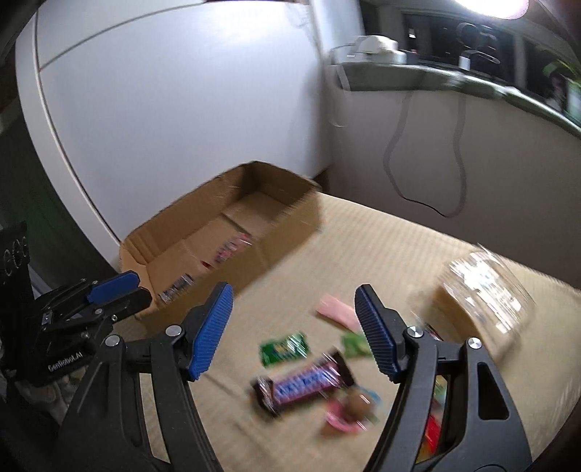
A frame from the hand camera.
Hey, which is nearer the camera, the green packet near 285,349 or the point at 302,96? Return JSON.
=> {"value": "green packet near 285,349"}
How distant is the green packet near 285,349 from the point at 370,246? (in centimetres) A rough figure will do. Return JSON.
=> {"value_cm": 15}
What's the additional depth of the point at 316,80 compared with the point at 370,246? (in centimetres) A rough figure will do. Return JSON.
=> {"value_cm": 24}
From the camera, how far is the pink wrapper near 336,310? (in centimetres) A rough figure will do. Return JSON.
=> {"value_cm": 20}
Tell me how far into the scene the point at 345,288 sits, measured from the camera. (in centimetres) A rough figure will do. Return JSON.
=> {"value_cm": 22}
